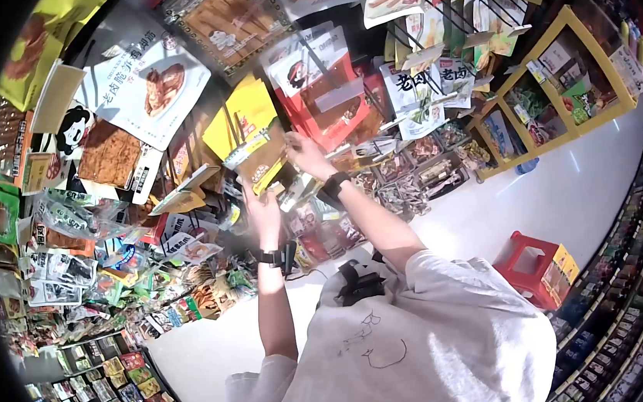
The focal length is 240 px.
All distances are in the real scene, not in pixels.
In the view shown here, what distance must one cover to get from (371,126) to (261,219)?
48.1 centimetres

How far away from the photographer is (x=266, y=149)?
1.762 ft

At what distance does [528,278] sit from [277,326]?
5.238ft

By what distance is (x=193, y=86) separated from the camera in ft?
1.018

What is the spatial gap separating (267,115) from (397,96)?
41.5 centimetres

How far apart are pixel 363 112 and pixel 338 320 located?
0.509 metres

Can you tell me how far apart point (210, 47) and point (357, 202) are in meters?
0.370

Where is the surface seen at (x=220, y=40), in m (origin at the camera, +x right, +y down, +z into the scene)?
(-0.145, -0.221, 0.253)

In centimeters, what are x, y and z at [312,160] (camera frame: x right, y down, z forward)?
(-2.0, -8.6, 49.9)

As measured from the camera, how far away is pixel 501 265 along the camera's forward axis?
43.24 inches

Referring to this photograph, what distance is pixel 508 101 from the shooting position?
69.7cm

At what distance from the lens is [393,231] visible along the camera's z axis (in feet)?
1.327

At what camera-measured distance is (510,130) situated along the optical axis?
0.870 metres

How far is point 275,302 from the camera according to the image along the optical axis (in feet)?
1.382

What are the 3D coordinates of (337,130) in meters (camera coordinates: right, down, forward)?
(0.040, -0.180, 0.584)

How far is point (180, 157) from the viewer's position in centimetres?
49.9

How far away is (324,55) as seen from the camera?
422mm

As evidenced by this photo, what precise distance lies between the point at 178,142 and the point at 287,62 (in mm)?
315
